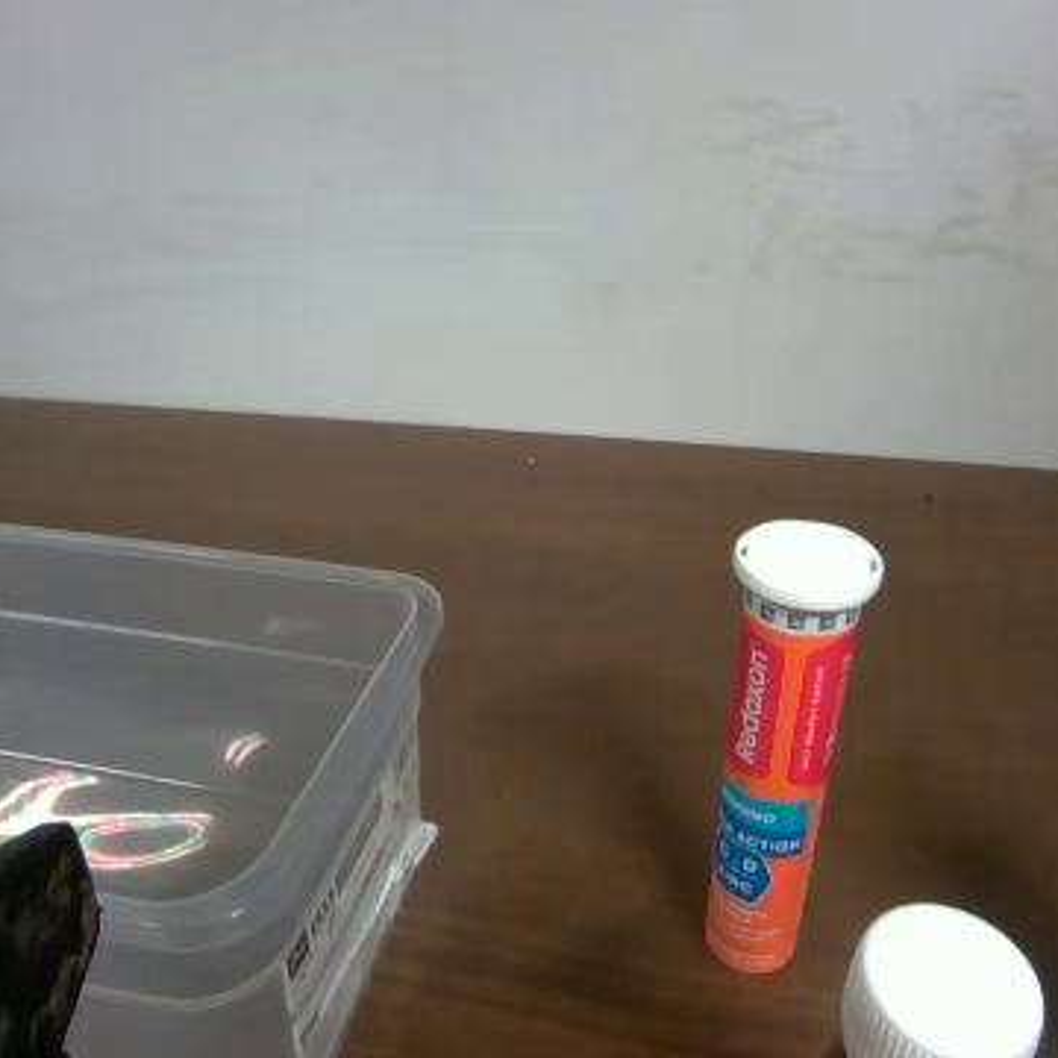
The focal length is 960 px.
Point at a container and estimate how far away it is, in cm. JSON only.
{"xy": [806, 568], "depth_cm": 21.9}
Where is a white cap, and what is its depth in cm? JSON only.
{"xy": [944, 997], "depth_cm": 14.9}
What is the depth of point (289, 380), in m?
0.640
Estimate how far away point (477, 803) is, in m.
0.339
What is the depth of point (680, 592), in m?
0.462
